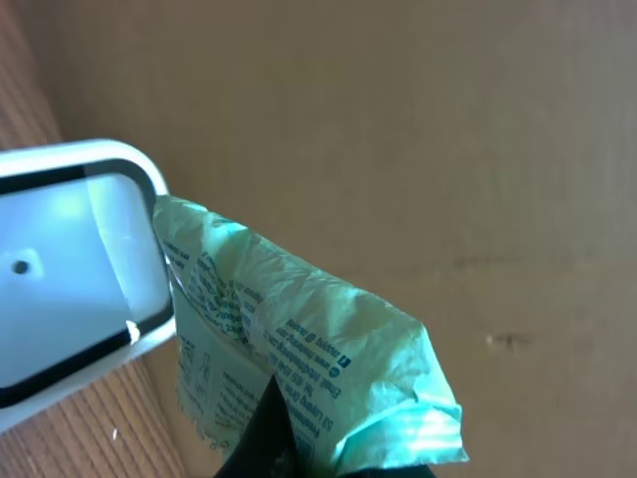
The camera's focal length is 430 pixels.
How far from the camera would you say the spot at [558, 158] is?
Roughly 0.182 m.
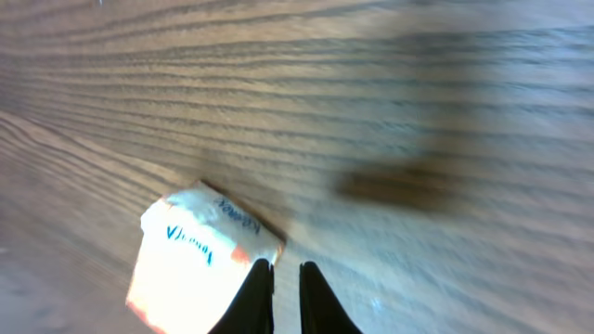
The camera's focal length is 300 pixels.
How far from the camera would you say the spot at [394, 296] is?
Roughly 0.119 m.
